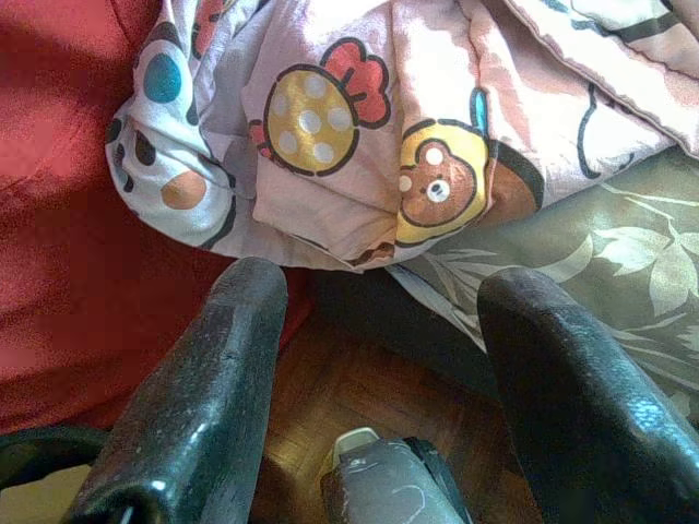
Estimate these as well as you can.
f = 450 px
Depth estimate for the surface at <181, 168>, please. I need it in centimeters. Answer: ~28.8 cm
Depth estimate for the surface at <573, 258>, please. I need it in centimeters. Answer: ~30.4 cm
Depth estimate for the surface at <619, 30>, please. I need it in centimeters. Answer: ~28.6 cm
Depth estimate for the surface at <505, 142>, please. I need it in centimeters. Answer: ~25.6 cm
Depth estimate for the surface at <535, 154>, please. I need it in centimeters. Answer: ~25.9 cm
